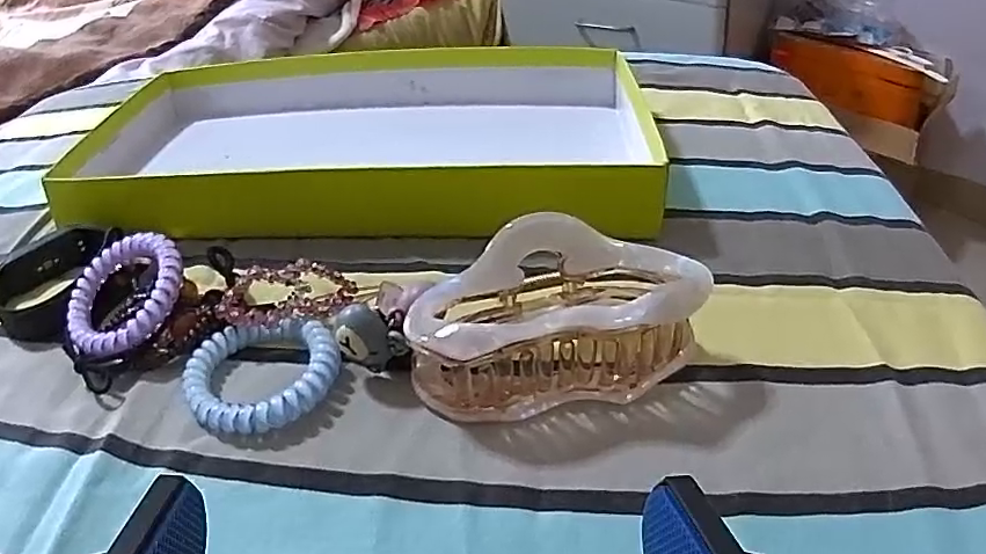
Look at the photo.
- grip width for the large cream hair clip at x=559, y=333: 2.3 in
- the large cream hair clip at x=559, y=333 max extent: 3.5 in
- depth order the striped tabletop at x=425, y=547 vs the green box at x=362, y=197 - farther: The green box
